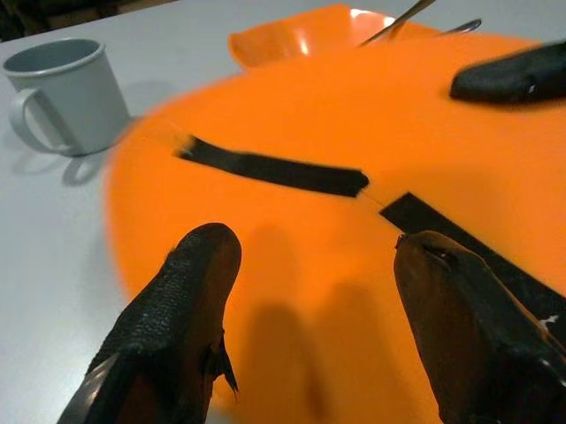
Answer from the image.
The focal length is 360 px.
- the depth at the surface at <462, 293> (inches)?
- Close to 2.6 inches.
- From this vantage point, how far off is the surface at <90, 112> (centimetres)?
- The surface at <90, 112> sits about 31.0 centimetres away.
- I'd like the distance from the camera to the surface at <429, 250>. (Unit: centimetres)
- Roughly 8.3 centimetres.
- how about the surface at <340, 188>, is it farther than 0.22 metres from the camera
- No.
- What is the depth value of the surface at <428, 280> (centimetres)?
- 8.1 centimetres, roughly.
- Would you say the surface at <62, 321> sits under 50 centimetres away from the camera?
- Yes.
